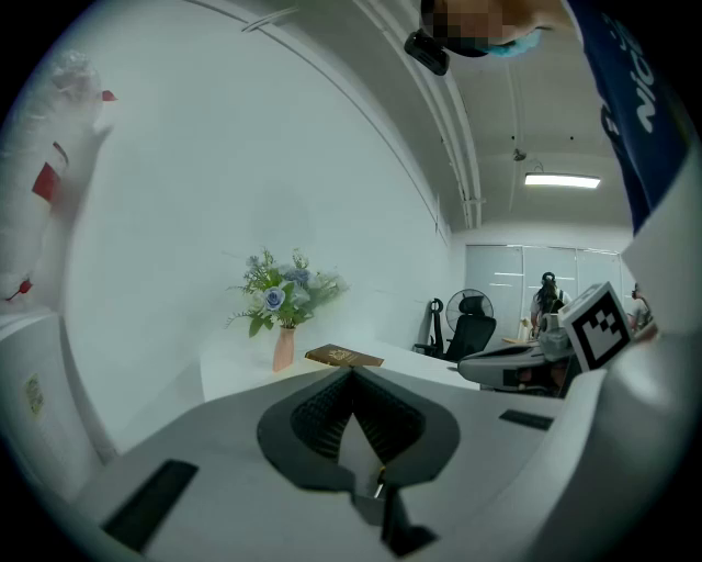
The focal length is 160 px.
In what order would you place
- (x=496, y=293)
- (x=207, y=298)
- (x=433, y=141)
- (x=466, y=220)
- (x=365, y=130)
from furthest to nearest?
(x=466, y=220), (x=496, y=293), (x=433, y=141), (x=365, y=130), (x=207, y=298)

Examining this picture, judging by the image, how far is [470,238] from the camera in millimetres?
2937

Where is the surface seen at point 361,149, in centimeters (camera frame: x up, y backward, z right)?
(78.1, -82.7, 5.9)

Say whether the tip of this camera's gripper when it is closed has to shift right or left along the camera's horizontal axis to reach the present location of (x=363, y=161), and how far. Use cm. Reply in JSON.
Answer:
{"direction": "right", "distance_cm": 6.4}

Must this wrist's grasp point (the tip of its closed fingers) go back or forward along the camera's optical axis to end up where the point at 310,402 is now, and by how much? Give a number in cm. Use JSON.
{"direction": "back", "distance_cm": 4.7}

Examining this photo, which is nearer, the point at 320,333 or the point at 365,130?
the point at 320,333

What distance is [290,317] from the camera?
16.47 inches

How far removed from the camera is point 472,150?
134.8 cm

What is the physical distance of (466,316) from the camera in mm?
1501

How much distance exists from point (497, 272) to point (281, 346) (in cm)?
362.8

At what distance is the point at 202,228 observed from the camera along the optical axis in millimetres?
347

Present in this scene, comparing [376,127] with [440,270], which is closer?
[376,127]

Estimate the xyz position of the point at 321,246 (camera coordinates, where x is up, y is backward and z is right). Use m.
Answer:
(0.145, -0.668, -0.121)

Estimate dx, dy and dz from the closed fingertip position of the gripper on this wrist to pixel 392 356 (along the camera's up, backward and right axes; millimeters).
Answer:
(-304, -631, 187)

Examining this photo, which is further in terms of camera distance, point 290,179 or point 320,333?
point 320,333

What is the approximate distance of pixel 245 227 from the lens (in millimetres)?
437

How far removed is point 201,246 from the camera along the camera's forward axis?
34.9cm

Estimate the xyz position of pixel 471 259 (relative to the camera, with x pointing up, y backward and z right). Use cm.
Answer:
(44.0, -287.1, 238.7)

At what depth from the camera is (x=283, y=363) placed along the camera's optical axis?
1.370 feet

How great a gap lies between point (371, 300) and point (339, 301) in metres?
0.27

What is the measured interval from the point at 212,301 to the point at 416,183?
6.107 ft

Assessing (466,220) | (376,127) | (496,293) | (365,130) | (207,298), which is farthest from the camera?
(466,220)

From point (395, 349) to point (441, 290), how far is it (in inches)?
79.65

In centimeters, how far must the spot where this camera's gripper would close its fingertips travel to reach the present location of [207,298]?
47.5

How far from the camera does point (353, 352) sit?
567 millimetres

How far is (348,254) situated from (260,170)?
19.86 inches

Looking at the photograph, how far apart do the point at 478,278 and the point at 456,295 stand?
27.19 inches
